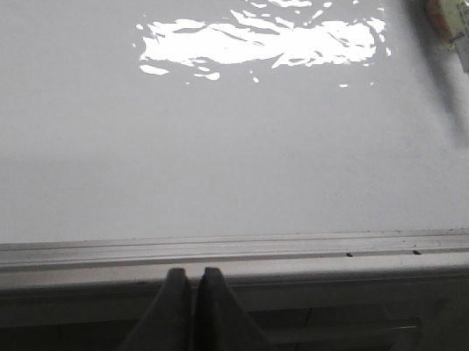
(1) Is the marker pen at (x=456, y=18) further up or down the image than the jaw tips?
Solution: In the image, the marker pen at (x=456, y=18) appears further up.
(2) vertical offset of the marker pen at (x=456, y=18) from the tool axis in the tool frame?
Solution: Move 2.7 in up.
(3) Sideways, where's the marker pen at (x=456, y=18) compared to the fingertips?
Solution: 5.1 in to the right, roughly.
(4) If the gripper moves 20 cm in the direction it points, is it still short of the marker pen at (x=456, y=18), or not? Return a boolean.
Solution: False
